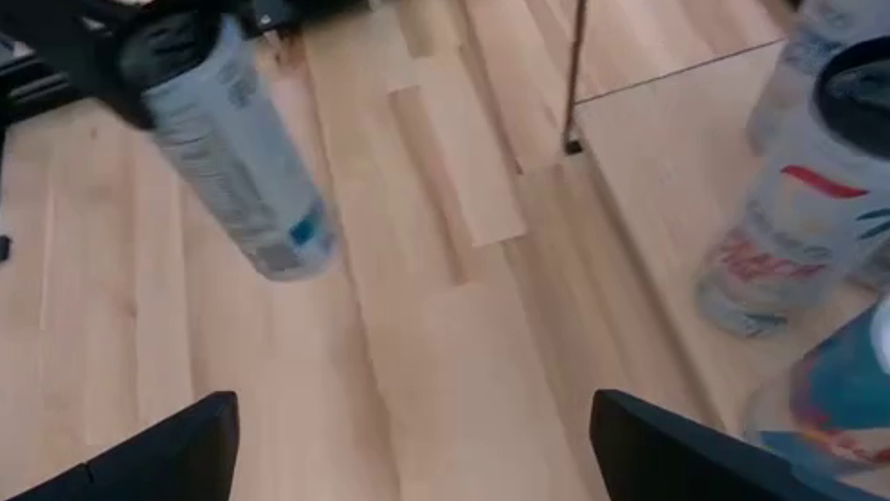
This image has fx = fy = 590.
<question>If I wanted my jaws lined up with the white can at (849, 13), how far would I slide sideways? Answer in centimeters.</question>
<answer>21.7 centimetres to the right</answer>
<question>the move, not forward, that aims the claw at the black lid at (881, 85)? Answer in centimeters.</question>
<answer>16.8 centimetres to the right, then 5.8 centimetres up</answer>
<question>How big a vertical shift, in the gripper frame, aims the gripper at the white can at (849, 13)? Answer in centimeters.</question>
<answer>9.1 centimetres up</answer>
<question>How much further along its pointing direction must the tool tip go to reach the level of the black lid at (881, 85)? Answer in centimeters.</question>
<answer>12.1 centimetres</answer>
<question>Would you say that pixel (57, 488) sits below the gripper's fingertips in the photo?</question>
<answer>yes</answer>
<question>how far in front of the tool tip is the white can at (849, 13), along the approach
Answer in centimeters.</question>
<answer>21.1 centimetres</answer>
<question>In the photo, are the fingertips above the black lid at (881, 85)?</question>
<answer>no</answer>
